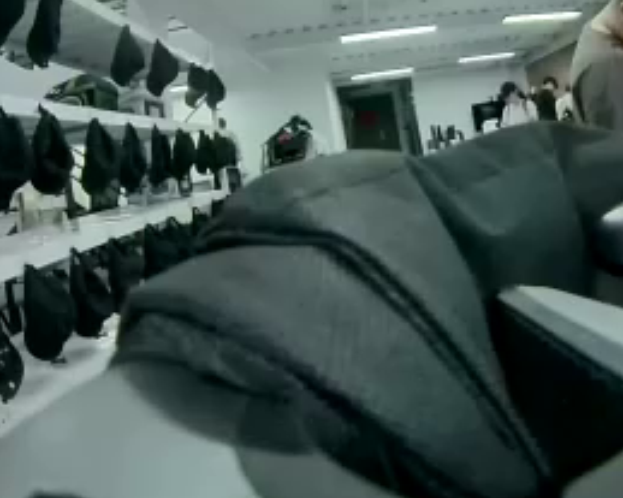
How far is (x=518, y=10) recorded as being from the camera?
3365 millimetres

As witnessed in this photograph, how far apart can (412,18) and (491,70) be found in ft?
5.504

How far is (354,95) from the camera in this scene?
5.270 m

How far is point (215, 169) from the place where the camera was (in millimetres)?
2444

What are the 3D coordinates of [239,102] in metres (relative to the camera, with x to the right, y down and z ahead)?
(-1.133, -2.003, 5.240)

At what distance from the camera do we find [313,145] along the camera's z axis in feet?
7.415

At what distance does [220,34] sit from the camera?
4.108 m

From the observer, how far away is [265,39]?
4.670m

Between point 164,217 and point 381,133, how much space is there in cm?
419.3

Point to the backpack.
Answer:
(359, 325)

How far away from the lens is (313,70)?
16.327 ft

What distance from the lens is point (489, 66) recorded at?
4.531 m

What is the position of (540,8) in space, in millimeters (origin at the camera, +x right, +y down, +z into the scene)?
(2734, -2973, 3237)
